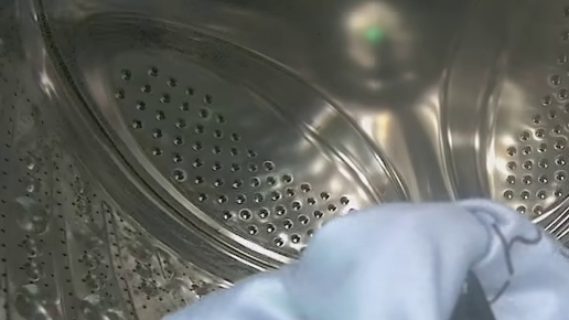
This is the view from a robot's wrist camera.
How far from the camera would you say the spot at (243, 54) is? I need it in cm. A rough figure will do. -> approx. 43 centimeters
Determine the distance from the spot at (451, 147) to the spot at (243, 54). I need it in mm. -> approx. 168 millimeters
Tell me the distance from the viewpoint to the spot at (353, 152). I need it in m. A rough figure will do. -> approx. 0.43 meters
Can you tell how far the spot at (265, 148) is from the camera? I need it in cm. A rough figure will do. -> approx. 45 centimeters
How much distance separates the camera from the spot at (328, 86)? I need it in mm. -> approx. 419 millimeters
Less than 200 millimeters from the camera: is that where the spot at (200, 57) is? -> no
